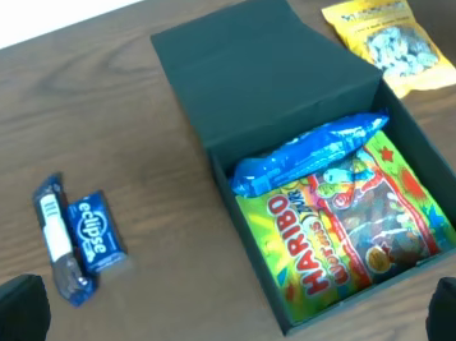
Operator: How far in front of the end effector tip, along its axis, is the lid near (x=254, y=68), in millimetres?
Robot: ~429 millimetres
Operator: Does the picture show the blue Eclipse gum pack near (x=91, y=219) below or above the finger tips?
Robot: Above
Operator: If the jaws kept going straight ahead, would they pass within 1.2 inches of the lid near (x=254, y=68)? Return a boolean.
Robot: False
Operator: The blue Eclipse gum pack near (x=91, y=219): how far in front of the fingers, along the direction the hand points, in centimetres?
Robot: ~29.0 centimetres
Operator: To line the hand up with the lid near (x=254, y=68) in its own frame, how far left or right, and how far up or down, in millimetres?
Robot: 25 millimetres to the right; 60 millimetres down
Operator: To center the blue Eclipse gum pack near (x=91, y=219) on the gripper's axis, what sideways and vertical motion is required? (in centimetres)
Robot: 15.1 centimetres to the left; 18.5 centimetres down
